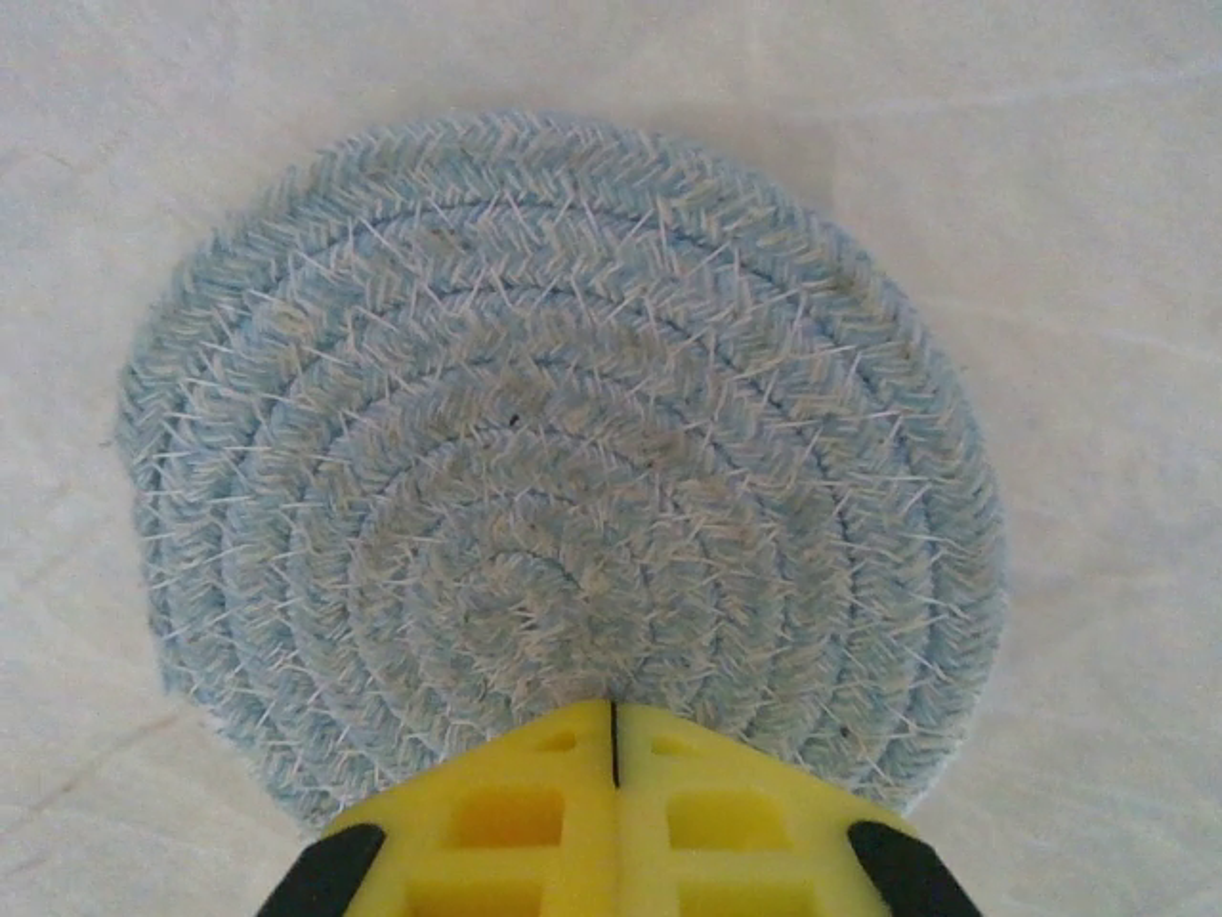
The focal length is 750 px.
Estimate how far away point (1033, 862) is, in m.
0.100
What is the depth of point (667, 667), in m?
0.094
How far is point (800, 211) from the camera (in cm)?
7.8
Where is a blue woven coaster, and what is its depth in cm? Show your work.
Pixel: (552, 459)
Endpoints: (131, 475), (983, 455)
Span in pixels = √((983 − 131)² + (475 − 455)²) = 852 px
Actual span ≈ 10.4 cm
Distance = focal length × actual span / span in pixels = 750 × 10.4 / 852 = 9.2 cm
